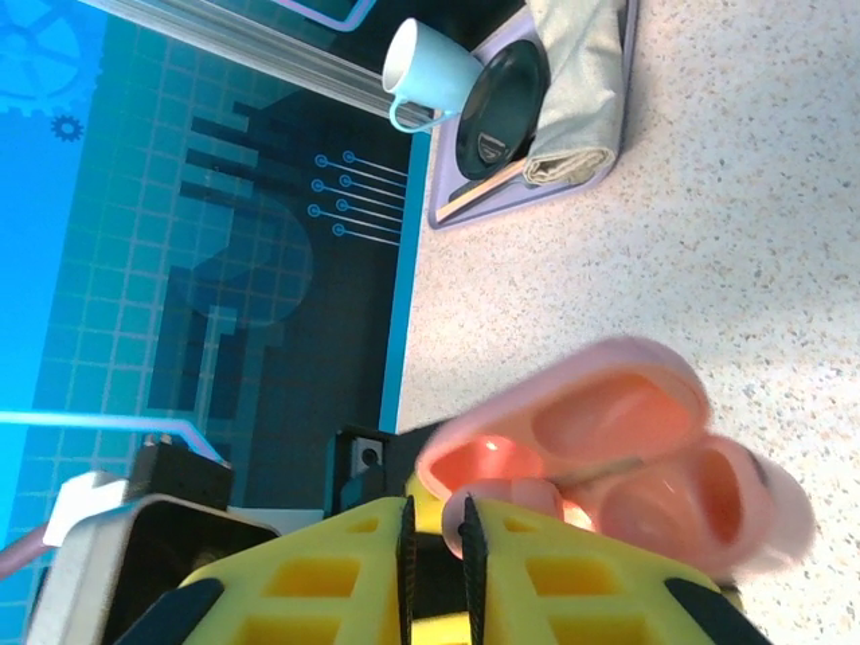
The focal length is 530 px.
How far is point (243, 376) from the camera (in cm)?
67.9
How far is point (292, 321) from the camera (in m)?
0.714
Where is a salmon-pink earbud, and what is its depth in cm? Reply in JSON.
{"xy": [535, 496], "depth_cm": 9.8}
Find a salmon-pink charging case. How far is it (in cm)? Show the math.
Position in the image: (703, 503)
Edge pixels: (485, 402), (805, 494)
Size in pixels = √((805 - 485)² + (494 - 402)²) = 333 px
True size ≈ 5.4 cm
Distance = focal length × true size / size in pixels = 530 × 5.4 / 333 = 8.6 cm
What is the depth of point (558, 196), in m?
0.484
